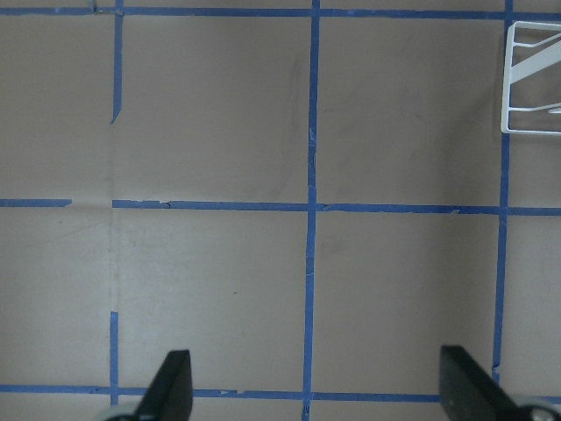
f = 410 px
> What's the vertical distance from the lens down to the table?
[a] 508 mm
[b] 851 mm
a
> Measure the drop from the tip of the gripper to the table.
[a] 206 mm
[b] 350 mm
b
